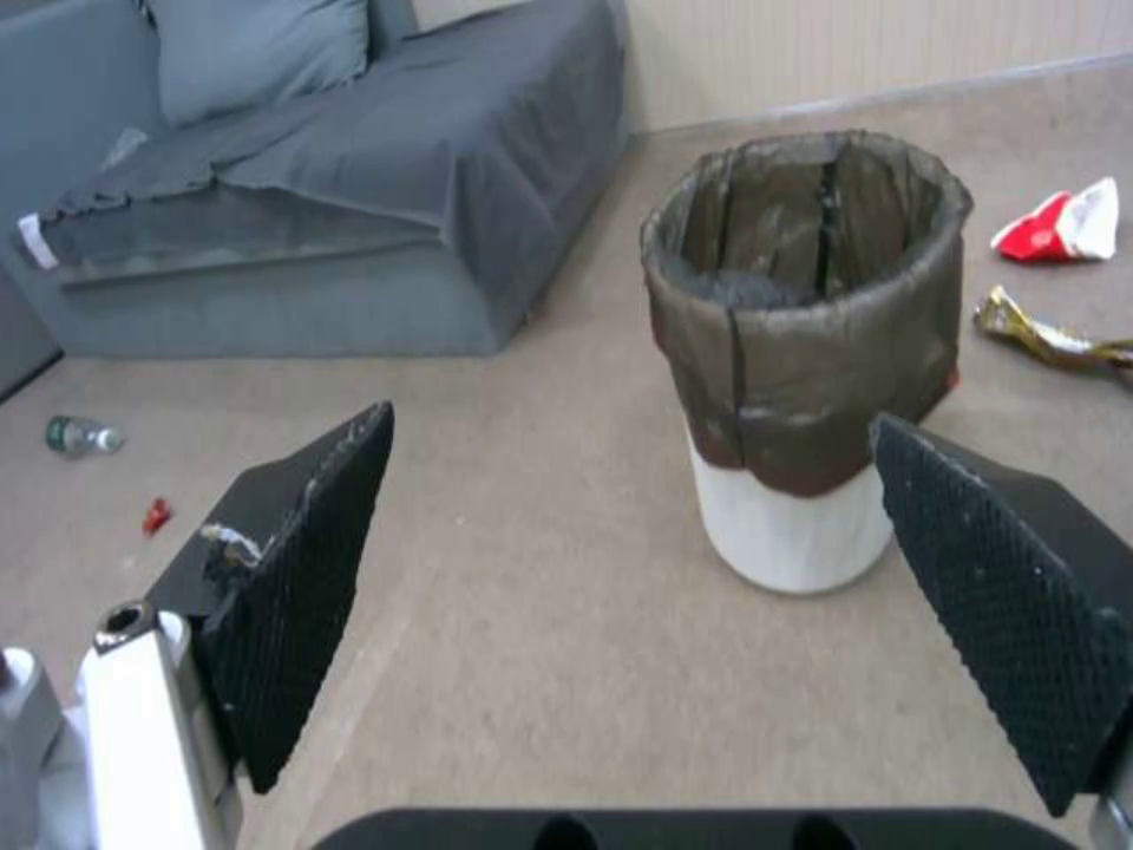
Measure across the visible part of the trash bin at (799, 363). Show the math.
True size ≈ 22.1 cm
Endpoints: (673, 375), (958, 350)
Size in the image = √((958 − 673)² + (375 − 350)²) = 286 px
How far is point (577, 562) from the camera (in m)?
0.657
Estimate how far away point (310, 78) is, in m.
1.348
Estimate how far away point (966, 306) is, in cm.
75.9
